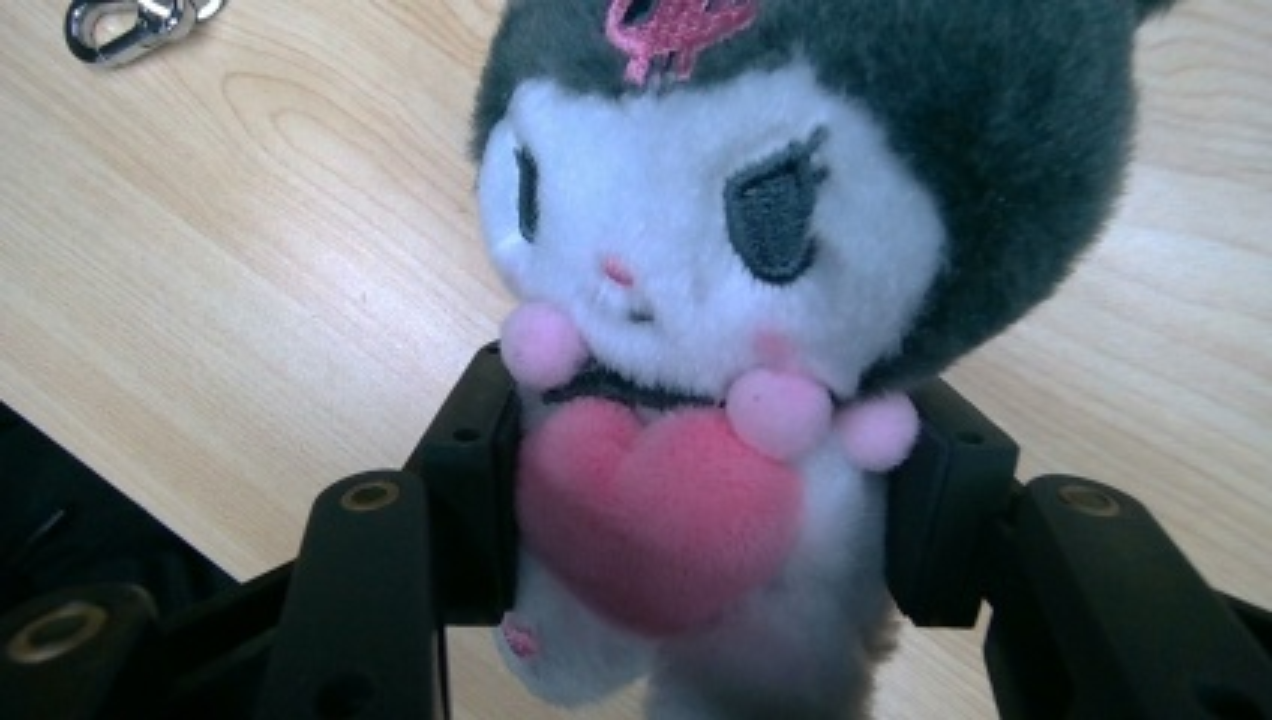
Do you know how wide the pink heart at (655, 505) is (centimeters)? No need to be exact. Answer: Just about 3 cm.
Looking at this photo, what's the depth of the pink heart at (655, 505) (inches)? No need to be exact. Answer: Maybe 3 in.
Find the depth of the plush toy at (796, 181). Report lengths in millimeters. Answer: Close to 61 mm.
